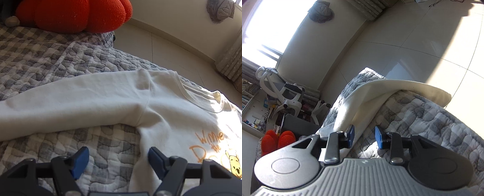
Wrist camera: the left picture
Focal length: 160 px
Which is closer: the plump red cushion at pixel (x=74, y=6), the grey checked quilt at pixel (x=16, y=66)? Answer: the grey checked quilt
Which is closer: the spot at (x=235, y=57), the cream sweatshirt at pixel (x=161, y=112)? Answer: the cream sweatshirt at pixel (x=161, y=112)
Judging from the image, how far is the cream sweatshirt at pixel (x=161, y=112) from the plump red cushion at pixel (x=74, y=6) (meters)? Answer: 0.292 m
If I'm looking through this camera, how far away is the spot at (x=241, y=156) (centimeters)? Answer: 23.4 cm
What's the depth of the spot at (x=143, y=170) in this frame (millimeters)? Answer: 157 mm
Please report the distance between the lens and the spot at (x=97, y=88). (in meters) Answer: 0.232 m
